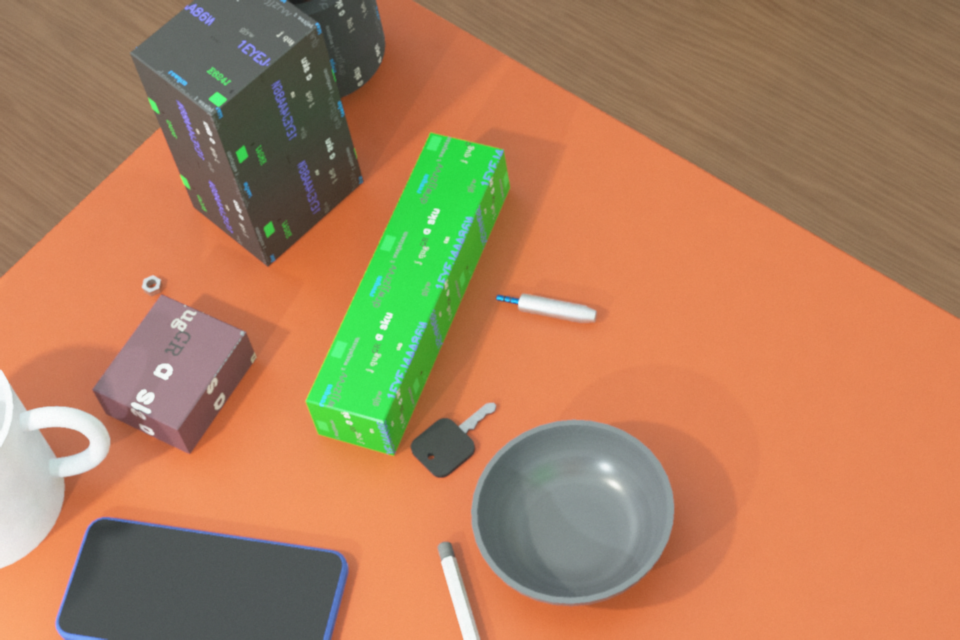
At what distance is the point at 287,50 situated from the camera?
3.263ft

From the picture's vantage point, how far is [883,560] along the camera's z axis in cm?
96.4

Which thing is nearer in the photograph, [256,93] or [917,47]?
[256,93]

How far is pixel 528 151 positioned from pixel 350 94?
11.7cm

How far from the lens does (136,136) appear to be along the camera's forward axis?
224.3 centimetres

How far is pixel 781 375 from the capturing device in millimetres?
1024

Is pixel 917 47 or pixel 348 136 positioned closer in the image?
pixel 348 136

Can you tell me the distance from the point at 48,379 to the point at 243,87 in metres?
0.21

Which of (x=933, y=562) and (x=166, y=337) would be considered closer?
(x=933, y=562)

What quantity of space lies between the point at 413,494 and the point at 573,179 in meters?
0.21

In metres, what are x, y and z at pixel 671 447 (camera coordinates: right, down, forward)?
(0.099, 0.066, 1.009)

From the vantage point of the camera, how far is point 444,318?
1.05 m

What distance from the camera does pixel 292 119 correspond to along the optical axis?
1032 mm

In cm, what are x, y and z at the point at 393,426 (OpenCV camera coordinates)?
(-4.5, 5.5, 101.1)

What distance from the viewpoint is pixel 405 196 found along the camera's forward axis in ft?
3.50

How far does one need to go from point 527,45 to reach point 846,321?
49.62 inches

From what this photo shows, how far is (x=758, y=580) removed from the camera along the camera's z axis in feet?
3.17
